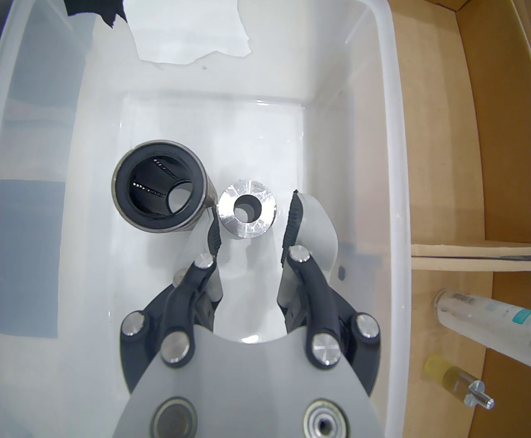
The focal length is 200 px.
Operator: The small aluminium bushing is the target. Which way does the larger linear bearing have to move in the image to reach it, right or left?
Robot: right
Operator: Does the width of the small aluminium bushing exceed 8 centimeters?
Robot: no
